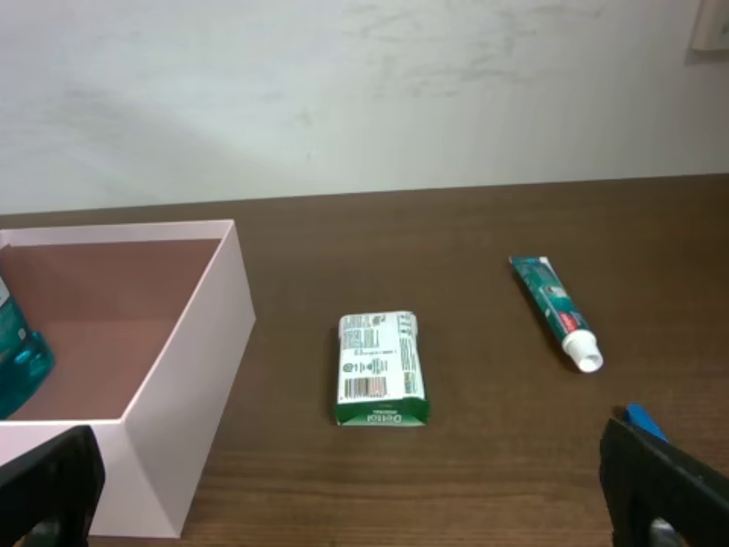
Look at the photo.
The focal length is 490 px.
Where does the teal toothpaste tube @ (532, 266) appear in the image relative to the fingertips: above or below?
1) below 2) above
2
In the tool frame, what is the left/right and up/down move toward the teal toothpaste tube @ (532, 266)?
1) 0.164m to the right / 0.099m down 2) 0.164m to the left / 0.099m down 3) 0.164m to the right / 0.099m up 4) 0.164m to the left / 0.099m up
1
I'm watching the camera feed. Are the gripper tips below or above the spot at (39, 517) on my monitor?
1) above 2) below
1
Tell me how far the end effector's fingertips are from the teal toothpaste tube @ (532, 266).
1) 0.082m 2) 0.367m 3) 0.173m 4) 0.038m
2
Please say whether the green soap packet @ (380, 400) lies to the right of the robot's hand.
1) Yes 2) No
1
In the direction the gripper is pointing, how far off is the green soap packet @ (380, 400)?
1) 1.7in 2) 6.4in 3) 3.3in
2
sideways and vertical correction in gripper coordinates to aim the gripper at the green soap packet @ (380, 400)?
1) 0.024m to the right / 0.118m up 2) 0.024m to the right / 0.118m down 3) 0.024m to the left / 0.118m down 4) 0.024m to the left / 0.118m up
2
